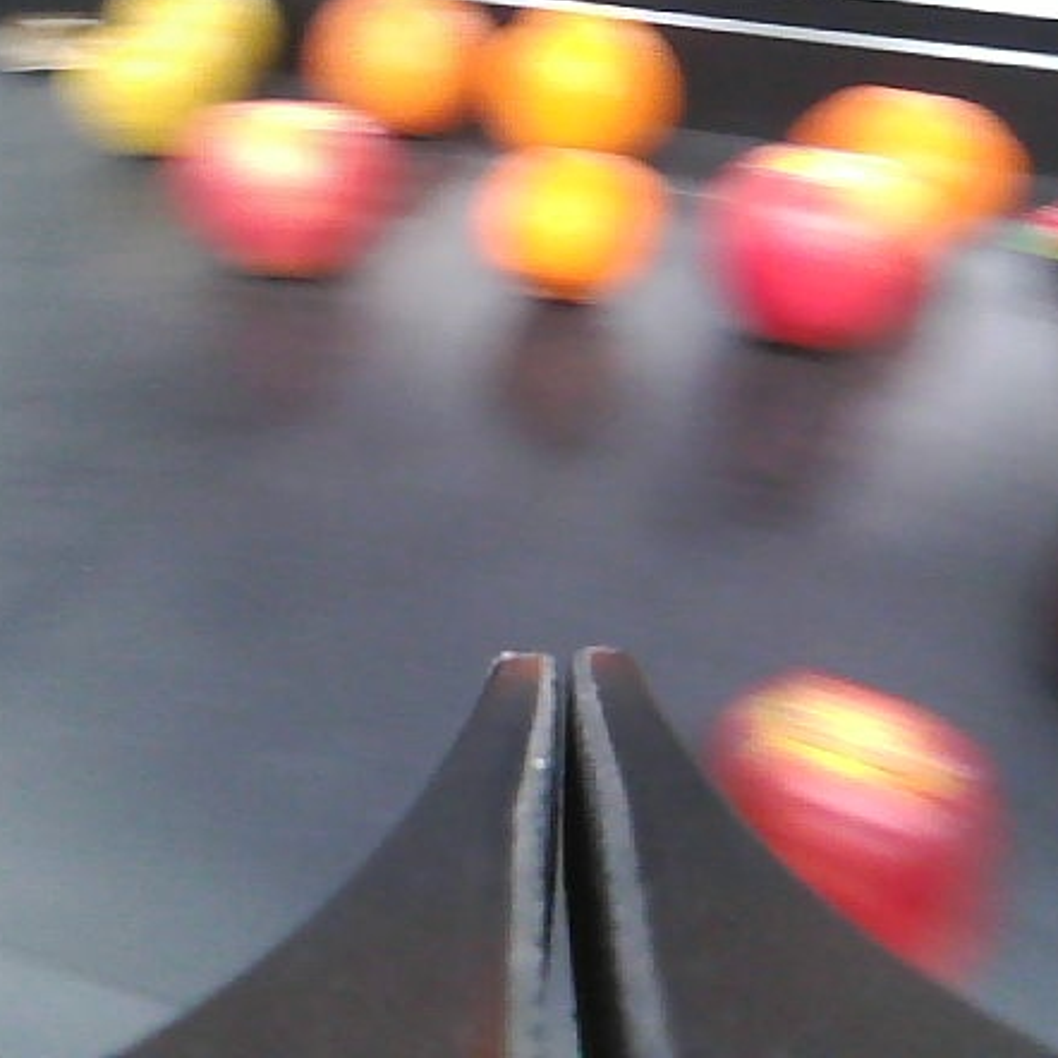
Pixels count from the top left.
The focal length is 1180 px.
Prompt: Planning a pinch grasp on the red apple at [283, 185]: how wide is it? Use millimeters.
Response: 89

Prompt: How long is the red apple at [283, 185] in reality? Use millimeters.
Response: 137

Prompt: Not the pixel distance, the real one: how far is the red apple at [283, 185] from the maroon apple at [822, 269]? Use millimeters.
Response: 270

